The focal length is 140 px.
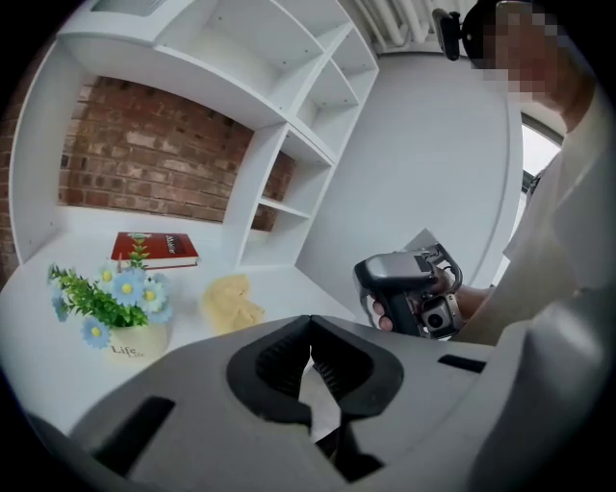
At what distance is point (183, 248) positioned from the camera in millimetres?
378

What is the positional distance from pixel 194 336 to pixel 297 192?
0.658 metres

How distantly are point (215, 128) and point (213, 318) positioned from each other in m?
0.678

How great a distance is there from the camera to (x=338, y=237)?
91.3 centimetres

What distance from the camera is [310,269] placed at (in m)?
1.025

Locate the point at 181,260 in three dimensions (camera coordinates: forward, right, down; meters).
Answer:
(0.345, -0.378, 0.047)

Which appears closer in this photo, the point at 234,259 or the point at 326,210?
the point at 234,259

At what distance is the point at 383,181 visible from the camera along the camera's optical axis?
74.9 centimetres

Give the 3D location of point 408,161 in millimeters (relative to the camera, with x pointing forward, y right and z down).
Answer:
(654, 547, -463)

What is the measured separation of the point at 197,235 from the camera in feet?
1.715

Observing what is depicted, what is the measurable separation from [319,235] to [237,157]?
2.226ft

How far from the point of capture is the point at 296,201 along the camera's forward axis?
677 mm

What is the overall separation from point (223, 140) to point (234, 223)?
370mm

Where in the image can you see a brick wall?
[145, 164]

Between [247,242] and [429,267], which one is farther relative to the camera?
[247,242]

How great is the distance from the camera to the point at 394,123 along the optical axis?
2.183ft

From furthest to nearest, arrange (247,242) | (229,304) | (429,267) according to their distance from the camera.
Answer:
(247,242)
(229,304)
(429,267)

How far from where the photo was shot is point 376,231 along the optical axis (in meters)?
0.776
